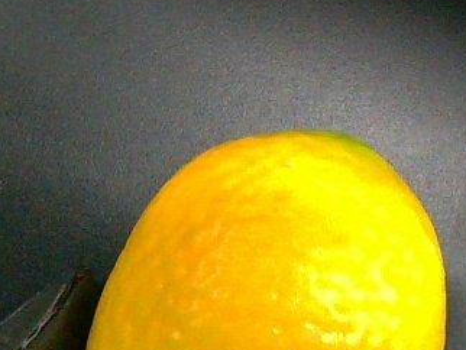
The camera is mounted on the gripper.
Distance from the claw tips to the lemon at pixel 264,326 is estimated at 1.2 in.
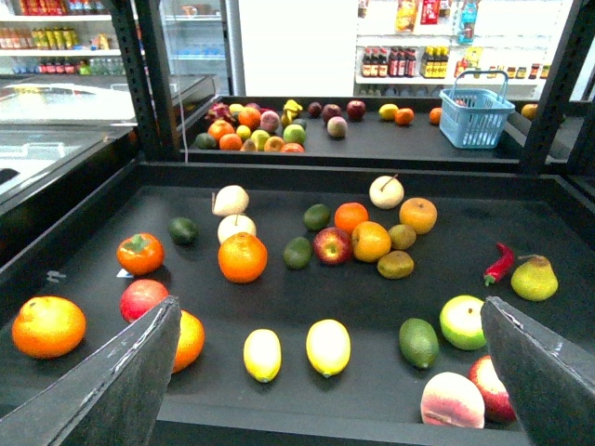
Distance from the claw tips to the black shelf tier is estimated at 15.8 in.
